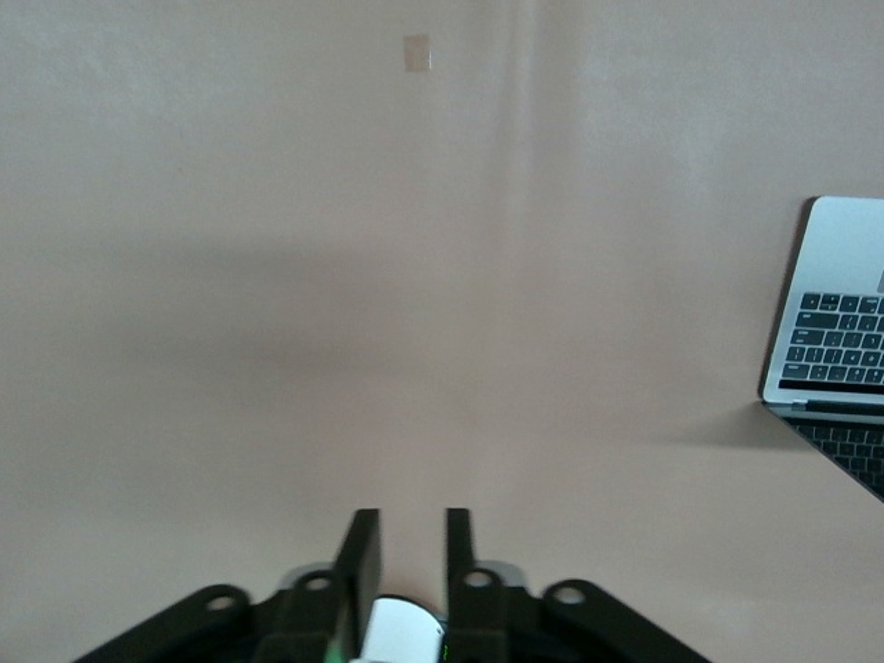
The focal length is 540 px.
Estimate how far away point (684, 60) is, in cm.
46.4
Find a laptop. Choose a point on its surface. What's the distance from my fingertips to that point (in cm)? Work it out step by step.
Where the fingertips would meet: at (412, 539), depth: about 16.4 cm
Laptop: at (823, 369), depth: about 54.7 cm
Ahead = object depth - fingertip depth = 54.7 - 16.4 = 38.3 cm
Right of the fingertips: about 40.0 cm
Down from the fingertips: about -2.9 cm
Total distance = sqrt(ahead^2 + right^2 + down^2) = sqrt(38.3^2 + 40.0^2 + (-2.9)^2) = 55.5 cm
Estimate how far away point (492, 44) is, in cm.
46.6
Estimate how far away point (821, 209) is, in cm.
49.5
